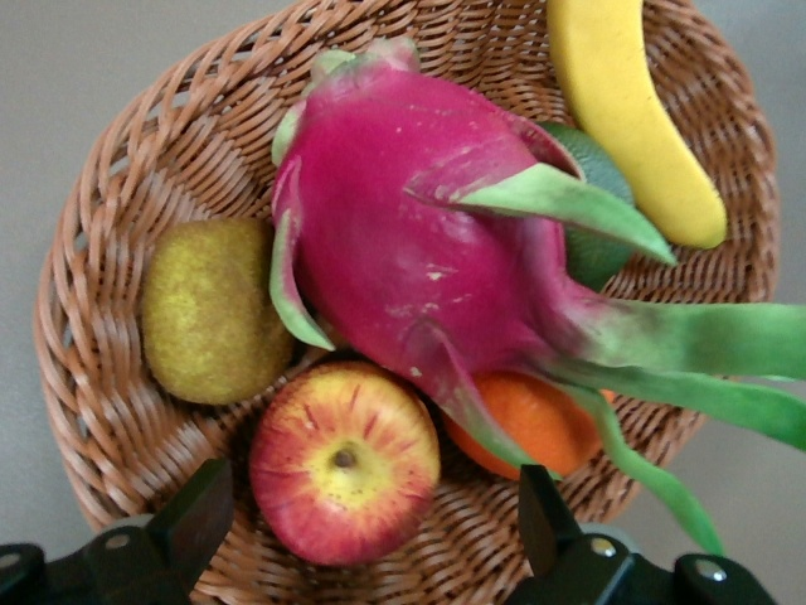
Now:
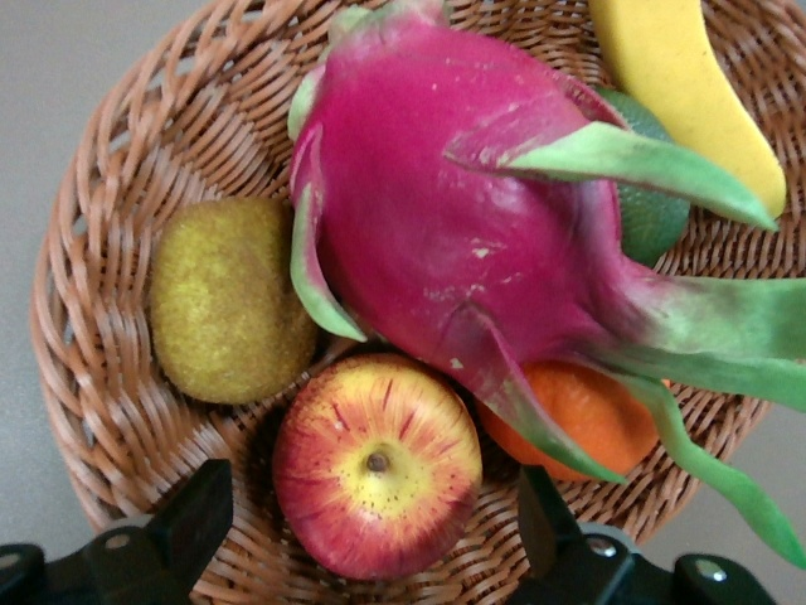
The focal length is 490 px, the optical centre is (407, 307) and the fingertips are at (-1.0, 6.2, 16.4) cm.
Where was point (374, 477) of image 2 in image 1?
[341, 472]
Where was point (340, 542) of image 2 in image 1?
[308, 530]
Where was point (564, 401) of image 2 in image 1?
[515, 407]
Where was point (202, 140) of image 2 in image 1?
[193, 165]
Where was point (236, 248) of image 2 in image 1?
[221, 265]
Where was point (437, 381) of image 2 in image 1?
[400, 386]
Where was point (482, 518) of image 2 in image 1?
[444, 514]
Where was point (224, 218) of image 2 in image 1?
[211, 237]
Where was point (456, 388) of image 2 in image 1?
[418, 393]
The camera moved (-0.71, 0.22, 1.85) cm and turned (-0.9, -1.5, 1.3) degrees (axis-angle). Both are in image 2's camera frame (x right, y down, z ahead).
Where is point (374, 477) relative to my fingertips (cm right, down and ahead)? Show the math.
Match in image 1: (341, 472)
Lens distortion: small
Corrected for the turn = (341, 472) rotated by (0.9, 1.5, -1.3) degrees = (358, 464)
Disparity in x = 358 - 374 = -16 px
Pixels from centre = 358 - 407 = -49 px
Depth = (focal length * move right - pixels from centre * move ahead) / disparity = (490 * (-0.71) - (-49) * 1.85) / (-16) = (-347.9 - (-90.65)) / (-16) = -257.25 / (-16) = 16.1 cm
Right of the camera = (x - centre x) * depth / focal length = (374 - 407) * 16.1 / 490 = -1.1 cm
Down from the camera = (y - centre y) * depth / focal length = (477 - 307) * 16.1 / 490 = 5.6 cm
From the fingertips = (right, down, depth) - fingertips = (-1.1, 5.6, 16.1) - (-1.0, 6.2, 16.4) = (-0.1, -0.6, -0.3) cm
Is that point where the fingertips would close? yes
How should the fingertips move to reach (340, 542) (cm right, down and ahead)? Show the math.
Match in image 1: (308, 530)
Lens distortion: small
Corrected for the turn = (308, 530) rotated by (0.9, 1.5, -1.3) degrees = (327, 522)
Disparity in y = 522 - 542 = -20 px
Pixels from centre = 522 - 307 = 215 px
Depth = (focal length * move down - pixels from centre * move ahead) / disparity = (490 * 0.22 - 215 * 1.85) / (-20) = (107.8 - 397.75) / (-20) = -289.95 / (-20) = 14.5 cm
Right of the camera = (x - centre x) * depth / focal length = (340 - 407) * 14.5 / 490 = -2.0 cm
Down from the camera = (y - centre y) * depth / focal length = (542 - 307) * 14.5 / 490 = 7.0 cm
From the fingertips = (right, down, depth) - fingertips = (-2.0, 7.0, 14.5) - (-1.0, 6.2, 16.4) = (-1.0, 0.8, -1.9) cm
Is that point where the fingertips would close? yes
